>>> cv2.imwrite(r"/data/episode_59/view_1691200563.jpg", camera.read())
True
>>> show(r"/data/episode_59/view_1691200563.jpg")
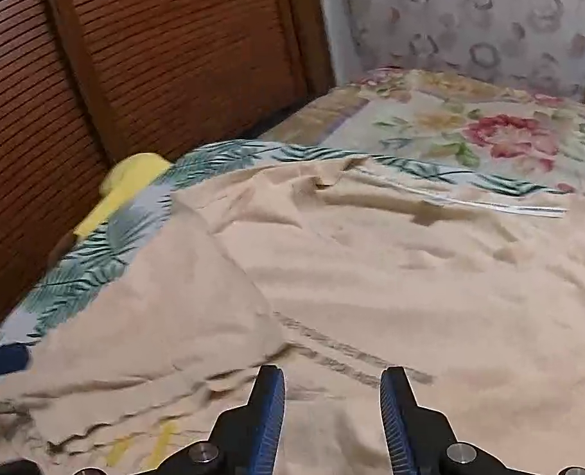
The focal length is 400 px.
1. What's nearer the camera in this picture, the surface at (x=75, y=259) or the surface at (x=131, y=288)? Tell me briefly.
The surface at (x=131, y=288) is in front.
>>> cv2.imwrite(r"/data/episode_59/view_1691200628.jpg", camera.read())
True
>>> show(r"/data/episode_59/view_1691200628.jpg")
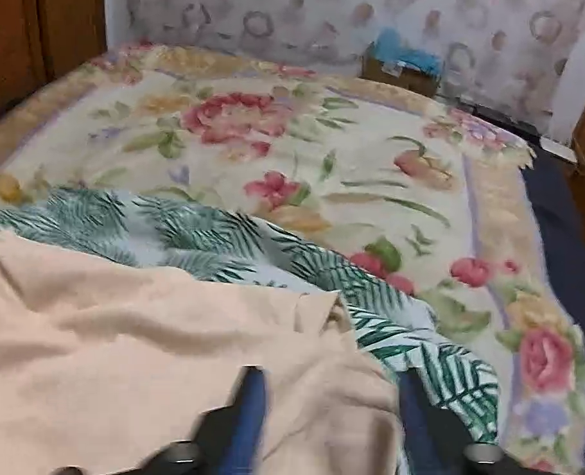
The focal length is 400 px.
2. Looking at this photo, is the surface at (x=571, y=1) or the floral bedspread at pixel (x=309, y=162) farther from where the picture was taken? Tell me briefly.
My answer is the surface at (x=571, y=1).
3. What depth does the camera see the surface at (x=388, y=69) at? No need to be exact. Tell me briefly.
The depth is 143cm.
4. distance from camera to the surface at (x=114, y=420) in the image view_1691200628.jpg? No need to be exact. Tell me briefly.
11cm.
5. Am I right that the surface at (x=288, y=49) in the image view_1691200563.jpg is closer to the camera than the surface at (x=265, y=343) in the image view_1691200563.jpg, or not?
Nope
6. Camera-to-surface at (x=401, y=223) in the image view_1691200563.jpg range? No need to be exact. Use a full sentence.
The camera is 31cm from the surface at (x=401, y=223) in the image view_1691200563.jpg.
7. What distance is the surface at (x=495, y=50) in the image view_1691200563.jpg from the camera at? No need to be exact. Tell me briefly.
Its depth is about 155cm.
